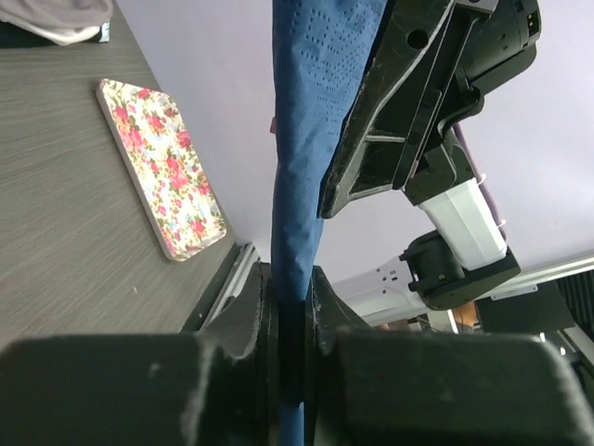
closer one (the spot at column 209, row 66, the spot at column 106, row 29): The spot at column 106, row 29.
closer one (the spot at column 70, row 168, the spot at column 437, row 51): The spot at column 437, row 51.
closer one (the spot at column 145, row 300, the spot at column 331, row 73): The spot at column 331, row 73.
